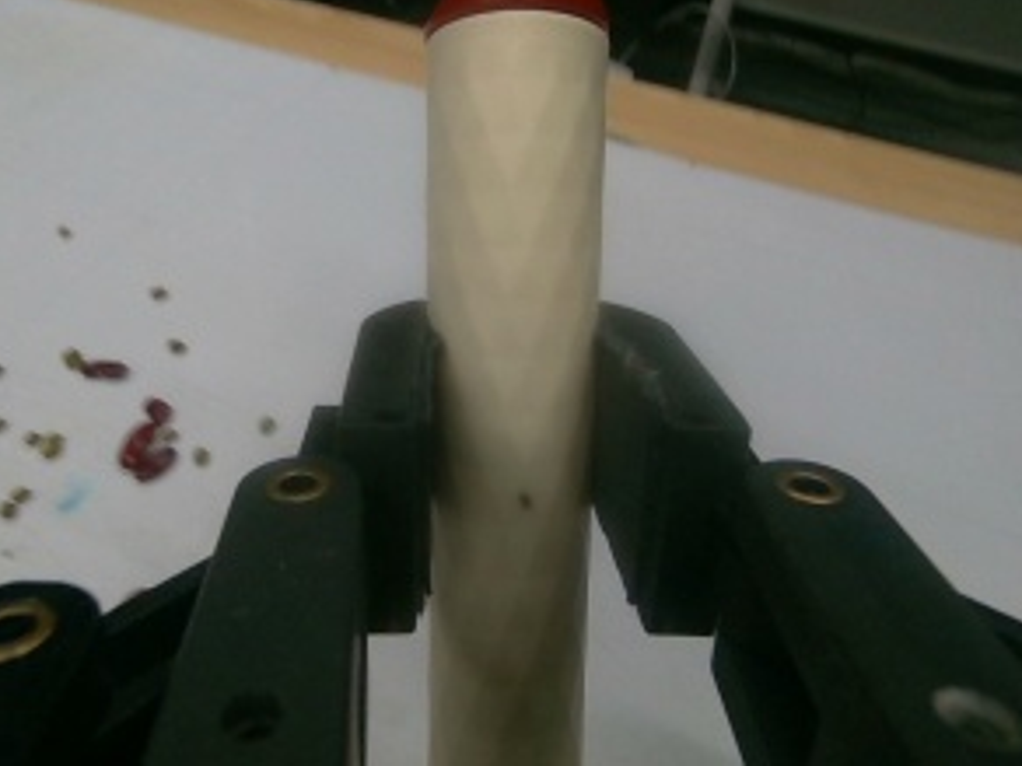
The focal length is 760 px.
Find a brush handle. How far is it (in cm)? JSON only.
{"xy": [512, 278], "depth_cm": 8.8}
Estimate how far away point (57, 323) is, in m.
0.29
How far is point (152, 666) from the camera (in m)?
0.07
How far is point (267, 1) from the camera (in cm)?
51.7
